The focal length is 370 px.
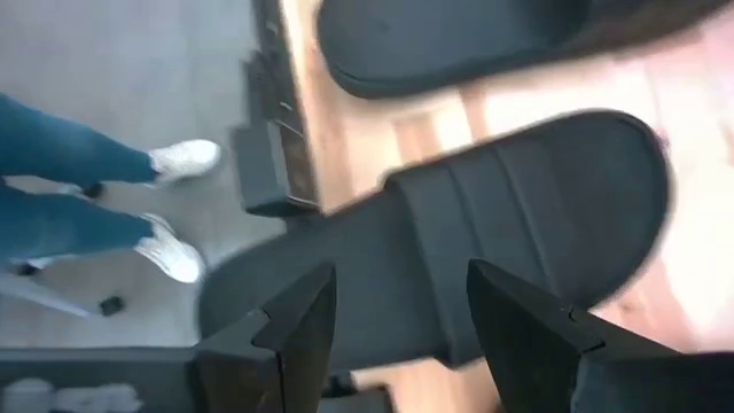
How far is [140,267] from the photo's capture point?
3.934 ft

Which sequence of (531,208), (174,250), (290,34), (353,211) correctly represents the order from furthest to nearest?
(174,250) → (290,34) → (353,211) → (531,208)

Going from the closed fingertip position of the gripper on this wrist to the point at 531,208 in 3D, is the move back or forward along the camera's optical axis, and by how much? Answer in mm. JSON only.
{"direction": "forward", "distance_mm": 69}

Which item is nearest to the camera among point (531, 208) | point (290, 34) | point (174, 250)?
point (531, 208)

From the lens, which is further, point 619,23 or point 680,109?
point 680,109

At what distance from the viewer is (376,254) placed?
0.192 meters

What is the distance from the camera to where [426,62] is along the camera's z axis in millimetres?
201

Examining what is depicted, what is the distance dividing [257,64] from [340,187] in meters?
0.089

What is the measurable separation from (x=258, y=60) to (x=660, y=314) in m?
0.270

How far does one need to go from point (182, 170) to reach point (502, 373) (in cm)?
121.9

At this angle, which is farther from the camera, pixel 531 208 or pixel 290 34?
pixel 290 34

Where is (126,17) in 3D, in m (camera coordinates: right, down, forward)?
(-0.837, -0.664, 1.279)

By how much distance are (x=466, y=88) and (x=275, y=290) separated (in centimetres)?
16.1

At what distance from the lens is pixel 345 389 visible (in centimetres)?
21.7

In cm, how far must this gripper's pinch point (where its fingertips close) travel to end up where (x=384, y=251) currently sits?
8.2

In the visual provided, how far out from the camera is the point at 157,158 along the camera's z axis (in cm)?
112.2

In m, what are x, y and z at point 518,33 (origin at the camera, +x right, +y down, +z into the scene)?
(0.080, -0.092, 0.195)

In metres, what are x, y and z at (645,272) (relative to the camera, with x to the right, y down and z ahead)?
(0.150, 0.034, 0.199)

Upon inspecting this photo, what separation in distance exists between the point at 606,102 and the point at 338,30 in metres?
0.157

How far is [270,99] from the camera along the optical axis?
0.208m

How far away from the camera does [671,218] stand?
0.654ft

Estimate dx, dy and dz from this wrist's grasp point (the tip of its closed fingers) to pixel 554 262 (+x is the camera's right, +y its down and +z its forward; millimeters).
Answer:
(76, 6, 63)

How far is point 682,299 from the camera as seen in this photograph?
0.195 meters

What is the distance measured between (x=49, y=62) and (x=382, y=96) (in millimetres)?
1668

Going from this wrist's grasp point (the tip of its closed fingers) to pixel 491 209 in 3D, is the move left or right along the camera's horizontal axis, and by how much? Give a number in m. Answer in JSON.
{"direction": "right", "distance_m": 0.047}

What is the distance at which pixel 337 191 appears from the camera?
0.759 feet
